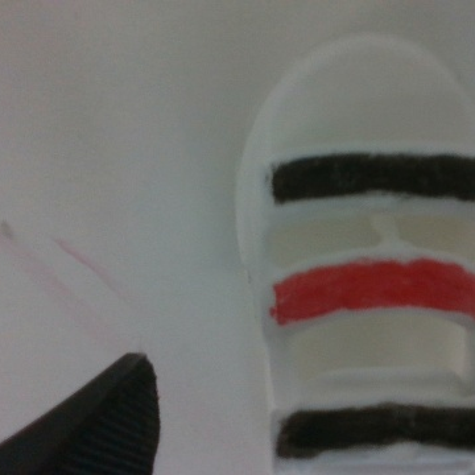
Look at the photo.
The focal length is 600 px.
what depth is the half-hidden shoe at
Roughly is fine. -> around 5 inches
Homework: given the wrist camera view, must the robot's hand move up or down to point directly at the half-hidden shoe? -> up
